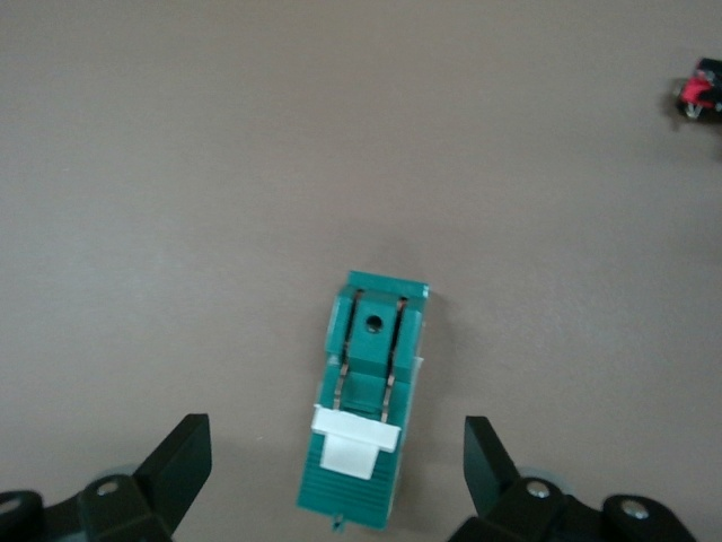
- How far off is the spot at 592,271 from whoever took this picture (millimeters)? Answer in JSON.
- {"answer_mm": 246}
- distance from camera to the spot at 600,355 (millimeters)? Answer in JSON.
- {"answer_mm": 235}
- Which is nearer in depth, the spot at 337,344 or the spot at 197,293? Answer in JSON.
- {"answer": "spot at 337,344"}
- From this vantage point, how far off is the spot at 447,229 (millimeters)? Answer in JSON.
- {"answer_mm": 262}
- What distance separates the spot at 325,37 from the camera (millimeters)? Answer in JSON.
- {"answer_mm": 306}
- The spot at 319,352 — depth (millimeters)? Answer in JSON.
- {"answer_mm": 253}
